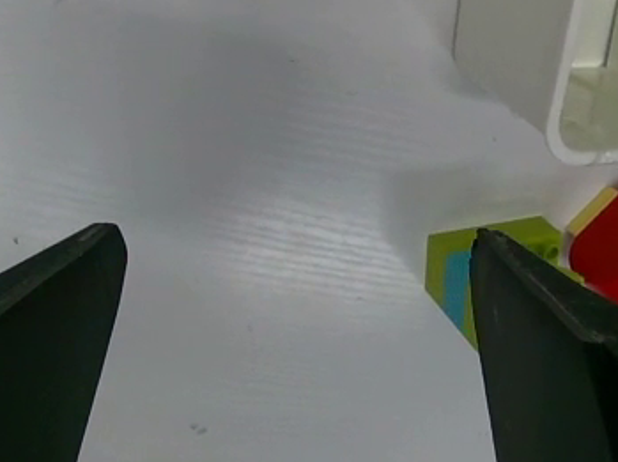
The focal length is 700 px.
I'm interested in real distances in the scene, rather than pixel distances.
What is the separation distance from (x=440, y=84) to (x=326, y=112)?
5.3 centimetres

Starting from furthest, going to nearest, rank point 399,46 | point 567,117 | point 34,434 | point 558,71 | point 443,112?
1. point 443,112
2. point 399,46
3. point 567,117
4. point 558,71
5. point 34,434

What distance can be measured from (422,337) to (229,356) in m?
0.10

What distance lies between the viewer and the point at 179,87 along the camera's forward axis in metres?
0.27

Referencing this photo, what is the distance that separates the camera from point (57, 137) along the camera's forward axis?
26.6 centimetres

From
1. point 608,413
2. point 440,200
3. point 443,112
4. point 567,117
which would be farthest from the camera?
point 440,200

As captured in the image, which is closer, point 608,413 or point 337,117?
point 608,413

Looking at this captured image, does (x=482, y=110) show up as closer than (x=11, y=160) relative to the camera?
No

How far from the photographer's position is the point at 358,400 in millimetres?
373

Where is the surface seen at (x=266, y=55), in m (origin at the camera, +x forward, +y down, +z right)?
(0.275, -0.071, -0.017)

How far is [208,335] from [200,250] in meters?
0.04

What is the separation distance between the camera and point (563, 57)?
213 millimetres

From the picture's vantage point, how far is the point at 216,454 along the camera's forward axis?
360 mm

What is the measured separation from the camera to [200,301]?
318 millimetres

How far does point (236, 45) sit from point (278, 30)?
0.02 meters

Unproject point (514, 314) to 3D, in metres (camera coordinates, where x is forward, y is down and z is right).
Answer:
(0.113, 0.013, 0.033)

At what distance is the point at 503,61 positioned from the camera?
0.25 meters

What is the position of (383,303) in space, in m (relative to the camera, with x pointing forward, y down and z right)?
(0.349, 0.035, 0.037)

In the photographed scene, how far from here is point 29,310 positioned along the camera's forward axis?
10.5cm

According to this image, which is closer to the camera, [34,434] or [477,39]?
[34,434]

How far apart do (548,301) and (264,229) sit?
0.22m

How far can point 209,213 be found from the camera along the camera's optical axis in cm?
29.9

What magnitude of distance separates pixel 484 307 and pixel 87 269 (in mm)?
75
